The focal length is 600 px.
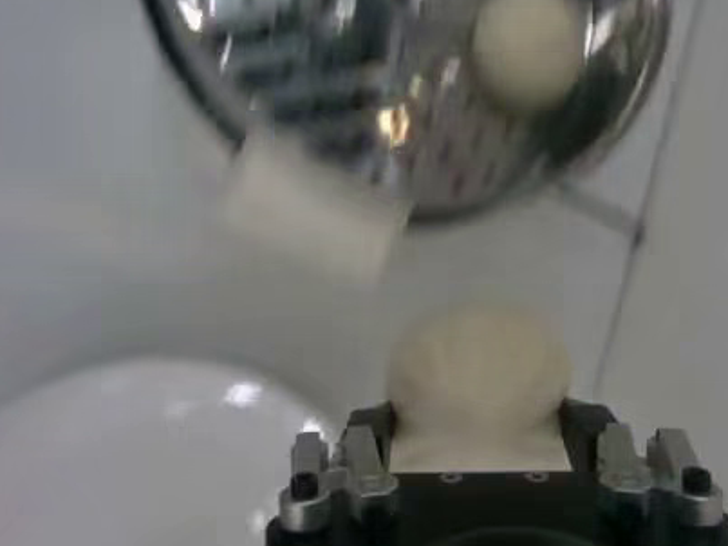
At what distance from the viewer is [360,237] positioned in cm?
30.1

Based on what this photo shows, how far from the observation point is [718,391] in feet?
1.42

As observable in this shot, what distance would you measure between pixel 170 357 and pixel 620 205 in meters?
0.44

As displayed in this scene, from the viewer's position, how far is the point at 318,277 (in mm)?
493

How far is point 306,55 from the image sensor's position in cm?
34.7

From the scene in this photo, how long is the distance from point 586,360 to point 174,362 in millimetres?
368

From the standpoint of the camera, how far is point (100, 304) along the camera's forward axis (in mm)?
450

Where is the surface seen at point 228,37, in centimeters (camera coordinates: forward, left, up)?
(33.4, 7.1, 12.7)

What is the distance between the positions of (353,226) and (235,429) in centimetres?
22.9

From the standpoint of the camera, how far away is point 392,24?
14.25 inches

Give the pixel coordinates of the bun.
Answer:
(477, 371)

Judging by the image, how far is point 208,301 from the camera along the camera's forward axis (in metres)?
0.47

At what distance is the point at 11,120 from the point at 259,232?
256 millimetres

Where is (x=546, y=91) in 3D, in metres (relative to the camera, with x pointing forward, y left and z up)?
(0.362, -0.114, 0.114)

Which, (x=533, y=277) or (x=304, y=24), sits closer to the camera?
(x=304, y=24)

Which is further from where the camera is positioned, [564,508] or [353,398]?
[353,398]

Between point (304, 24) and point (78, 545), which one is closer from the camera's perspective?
point (304, 24)

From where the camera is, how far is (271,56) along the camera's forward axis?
1.119 ft
